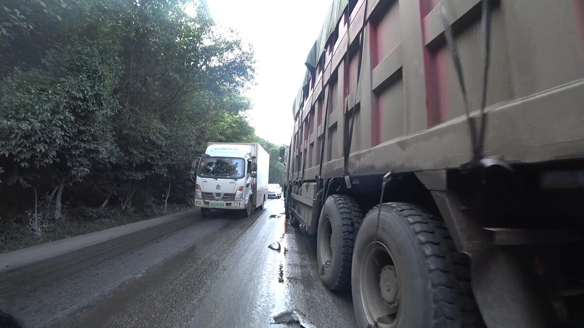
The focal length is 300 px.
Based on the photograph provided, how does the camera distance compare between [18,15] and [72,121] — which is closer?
[18,15]

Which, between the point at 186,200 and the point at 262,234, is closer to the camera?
the point at 262,234

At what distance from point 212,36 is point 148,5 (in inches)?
157

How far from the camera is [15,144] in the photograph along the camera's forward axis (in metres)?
5.62

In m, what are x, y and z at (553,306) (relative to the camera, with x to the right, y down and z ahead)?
(1.27, 0.69, 1.47)

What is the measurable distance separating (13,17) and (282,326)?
691cm

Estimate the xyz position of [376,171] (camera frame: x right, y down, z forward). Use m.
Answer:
(0.77, 0.07, 2.73)

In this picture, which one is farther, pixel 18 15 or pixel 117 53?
pixel 117 53

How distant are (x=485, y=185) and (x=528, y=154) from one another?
1.26 ft

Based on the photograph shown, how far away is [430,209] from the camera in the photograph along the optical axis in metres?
2.32

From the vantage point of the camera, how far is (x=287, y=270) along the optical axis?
16.7 ft

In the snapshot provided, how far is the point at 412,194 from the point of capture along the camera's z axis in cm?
254

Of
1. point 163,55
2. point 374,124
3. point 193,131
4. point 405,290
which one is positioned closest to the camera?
point 405,290

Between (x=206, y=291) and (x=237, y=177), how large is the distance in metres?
7.71

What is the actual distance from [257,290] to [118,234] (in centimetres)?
624

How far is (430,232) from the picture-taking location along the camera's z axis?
194 cm

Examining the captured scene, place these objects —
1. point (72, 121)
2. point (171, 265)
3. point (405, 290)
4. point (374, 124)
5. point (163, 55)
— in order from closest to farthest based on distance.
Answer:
point (405, 290), point (374, 124), point (171, 265), point (72, 121), point (163, 55)

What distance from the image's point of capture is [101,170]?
9781mm

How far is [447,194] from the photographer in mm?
1829

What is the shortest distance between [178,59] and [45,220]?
766cm

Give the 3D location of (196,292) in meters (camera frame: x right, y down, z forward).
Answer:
(-1.27, 1.71, 4.01)

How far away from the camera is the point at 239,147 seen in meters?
12.5

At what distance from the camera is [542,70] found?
1.27 metres
